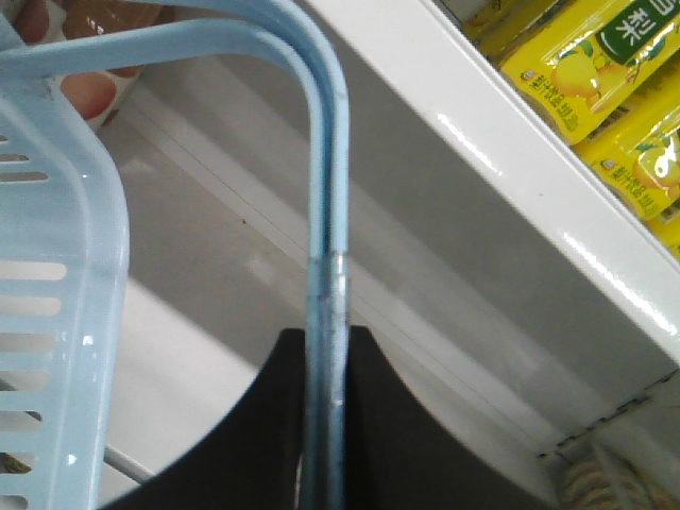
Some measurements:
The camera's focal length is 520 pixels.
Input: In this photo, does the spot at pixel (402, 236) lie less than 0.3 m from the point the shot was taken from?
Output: no
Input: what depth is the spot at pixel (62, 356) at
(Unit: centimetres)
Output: 22.4
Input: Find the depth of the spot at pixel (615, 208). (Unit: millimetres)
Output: 222
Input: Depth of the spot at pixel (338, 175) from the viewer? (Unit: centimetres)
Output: 10.8
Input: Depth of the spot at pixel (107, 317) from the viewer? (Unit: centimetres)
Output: 23.1
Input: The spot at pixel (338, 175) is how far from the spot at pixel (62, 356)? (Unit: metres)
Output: 0.176
